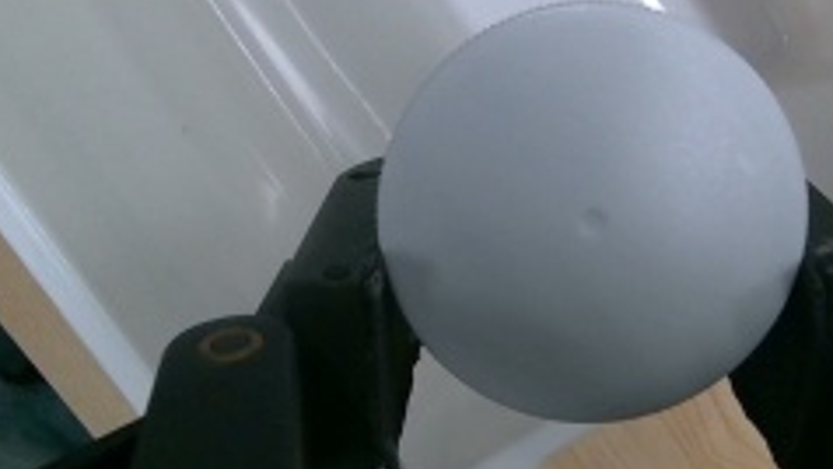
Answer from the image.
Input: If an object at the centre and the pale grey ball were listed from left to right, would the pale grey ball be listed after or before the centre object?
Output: after
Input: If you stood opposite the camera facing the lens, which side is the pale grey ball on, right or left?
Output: left
